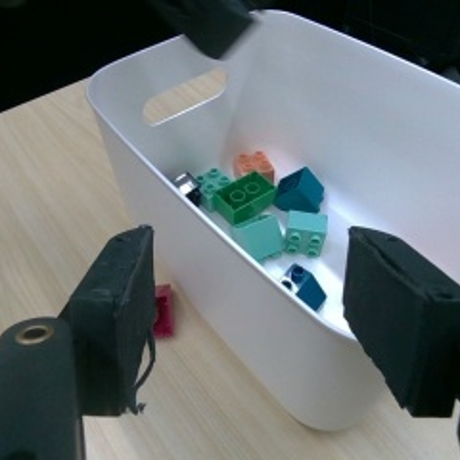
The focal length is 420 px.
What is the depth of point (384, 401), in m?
0.276
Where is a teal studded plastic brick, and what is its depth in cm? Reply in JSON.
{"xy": [305, 232], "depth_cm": 33.1}
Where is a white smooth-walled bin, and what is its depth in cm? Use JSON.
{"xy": [441, 169], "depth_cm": 28.3}
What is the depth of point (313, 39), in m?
0.317
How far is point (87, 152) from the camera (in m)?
0.458
